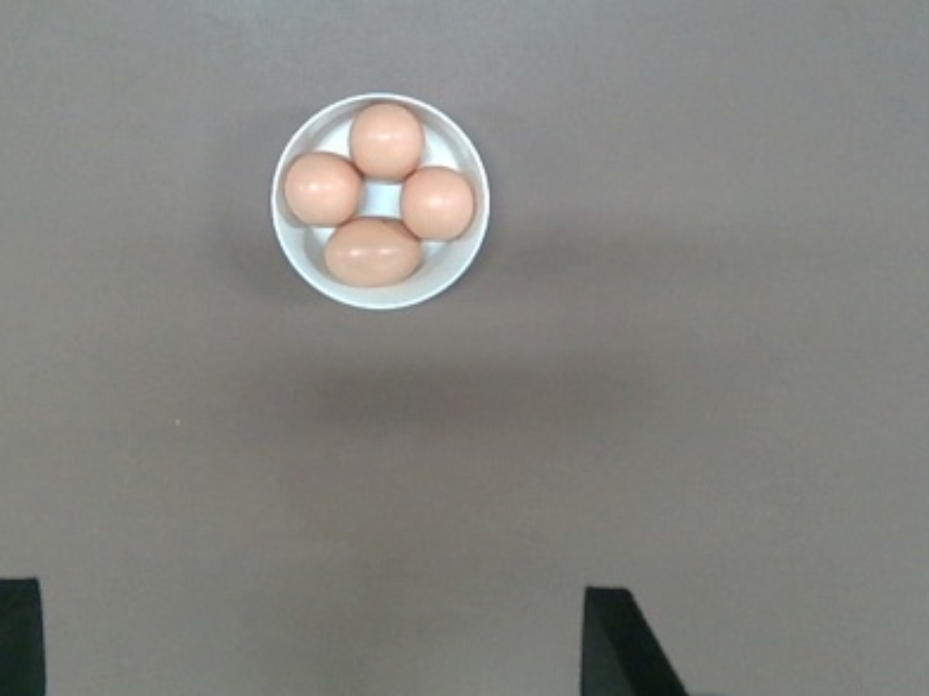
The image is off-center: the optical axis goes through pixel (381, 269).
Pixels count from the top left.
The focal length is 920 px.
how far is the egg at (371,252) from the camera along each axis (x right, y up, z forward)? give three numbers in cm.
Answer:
-0.5, 0.9, 51.3
